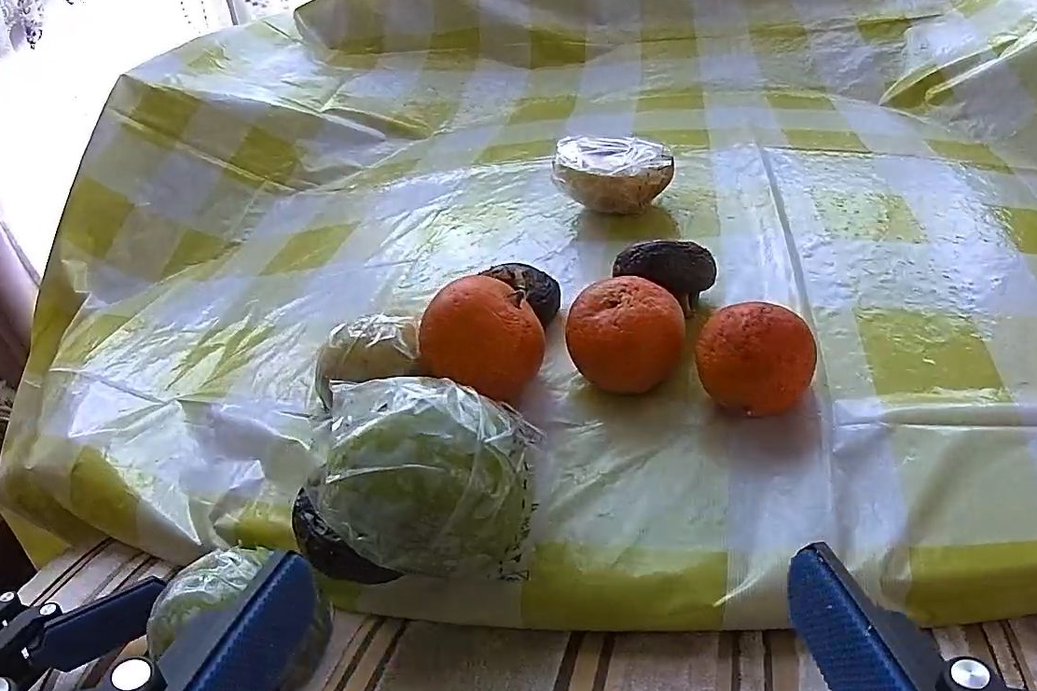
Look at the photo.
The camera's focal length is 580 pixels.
What gripper opening do I need for the large bagged green fruit at x=426, y=483?
A. 3.3 in
B. 2.1 in
C. 1.4 in
B. 2.1 in
Pick the nearer of the yellow-checked plastic cloth and the large bagged green fruit at x=426, y=483.
A. the yellow-checked plastic cloth
B. the large bagged green fruit
B. the large bagged green fruit
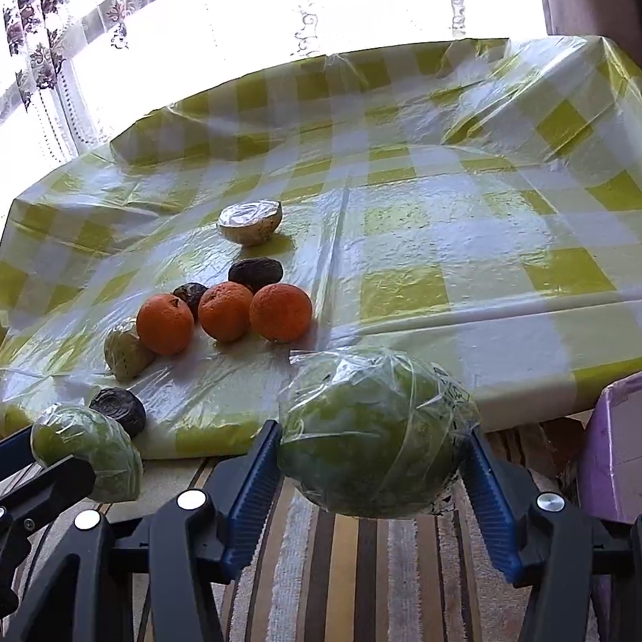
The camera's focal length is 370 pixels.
Pick the nearer of the large bagged green fruit at x=373, y=425 and the yellow-checked plastic cloth.
A. the yellow-checked plastic cloth
B. the large bagged green fruit
B. the large bagged green fruit
